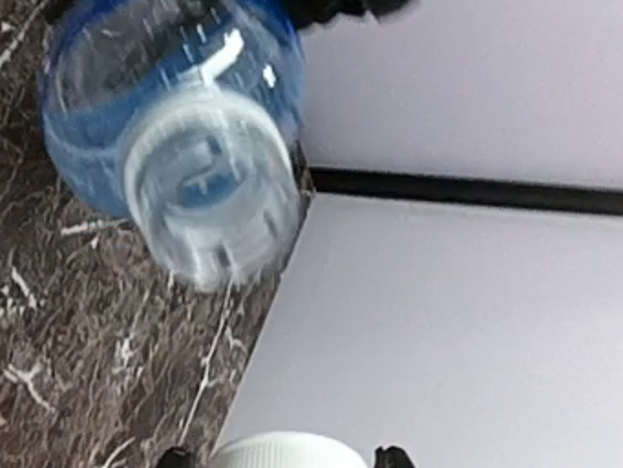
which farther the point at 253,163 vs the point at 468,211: The point at 468,211
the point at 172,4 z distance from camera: 11.8 centimeters
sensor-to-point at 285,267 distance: 89.9 centimeters
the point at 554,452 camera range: 66.1 centimeters
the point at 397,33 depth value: 71.5 centimeters
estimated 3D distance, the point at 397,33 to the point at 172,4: 64.1 centimeters
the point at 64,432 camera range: 46.9 centimeters
